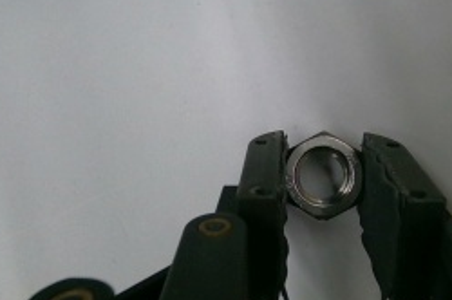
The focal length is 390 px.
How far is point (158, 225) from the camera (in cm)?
11.8
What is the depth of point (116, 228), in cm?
11.9
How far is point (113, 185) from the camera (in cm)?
12.1
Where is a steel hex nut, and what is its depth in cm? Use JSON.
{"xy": [324, 176], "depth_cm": 9.5}
